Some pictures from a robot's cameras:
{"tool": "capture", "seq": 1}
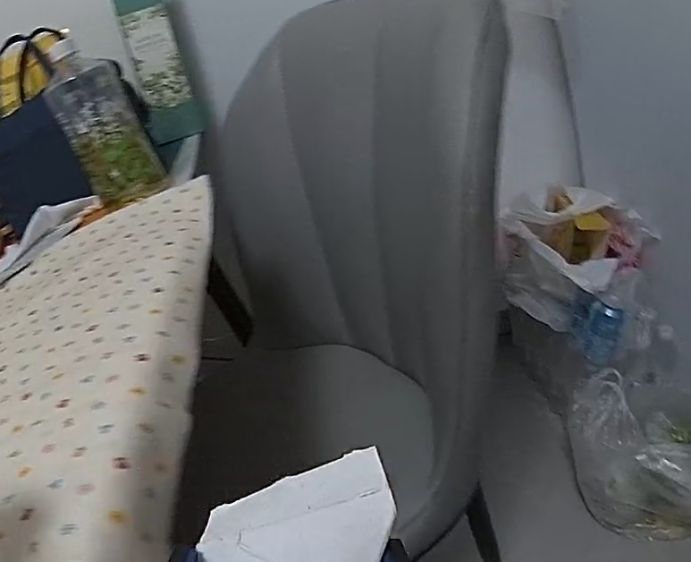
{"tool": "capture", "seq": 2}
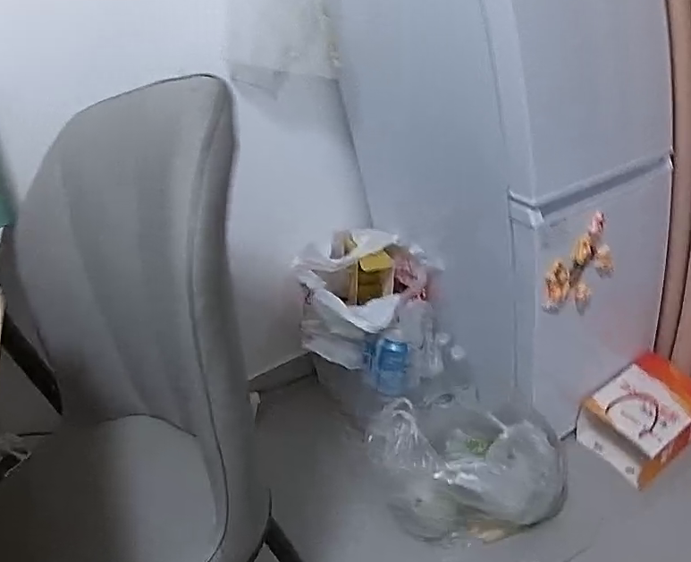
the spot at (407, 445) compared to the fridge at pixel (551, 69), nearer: The fridge at pixel (551, 69)
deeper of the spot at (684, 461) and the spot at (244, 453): The spot at (684, 461)
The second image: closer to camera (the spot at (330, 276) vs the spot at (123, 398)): The spot at (123, 398)
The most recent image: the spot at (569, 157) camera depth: 81 cm
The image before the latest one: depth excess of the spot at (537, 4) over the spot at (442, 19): 48 cm
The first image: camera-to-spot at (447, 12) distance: 44 cm
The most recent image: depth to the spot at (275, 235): 127 cm
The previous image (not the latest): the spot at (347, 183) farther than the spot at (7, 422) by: 37 cm
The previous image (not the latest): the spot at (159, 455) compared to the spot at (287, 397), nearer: The spot at (159, 455)
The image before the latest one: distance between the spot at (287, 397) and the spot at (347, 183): 29 cm
